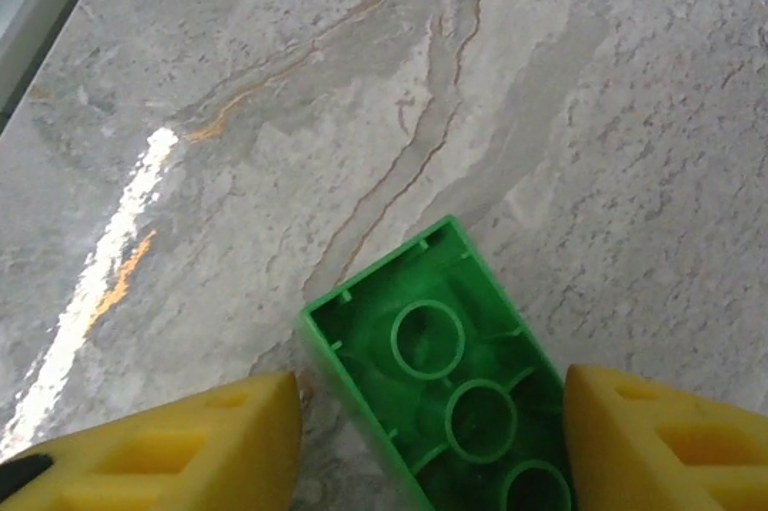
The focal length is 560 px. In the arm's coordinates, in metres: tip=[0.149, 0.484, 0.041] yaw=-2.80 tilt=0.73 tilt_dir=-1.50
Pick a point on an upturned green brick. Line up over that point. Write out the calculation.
Upturned green brick: pixel (447, 390)
Spot straight below the gripper: (433, 395)
Offset right in the picture: about 0.002 m
Offset up in the picture: about 0.002 m
Picture right, in the arm's axes = (cos(yaw), sin(yaw)) = (cos(-2.80), sin(-2.80)) = (-0.942, -0.335)
Picture up, in the arm's axes = (-sin(yaw), cos(yaw)) = (0.335, -0.942)
Move = offset right * picture right + offset up * picture up = 0.002 * (-0.942, -0.335) + 0.002 * (0.335, -0.942) = (-0.001, -0.003) m
Target = tip + move = (0.149, 0.484) + (-0.001, -0.003) = (0.148, 0.481) m
Distance to move = sqrt((-0.001)^2 + (-0.003)^2) = 0.003 m
Lined up before the move (within 0.02 m)? 0.003 < 0.02, so yes
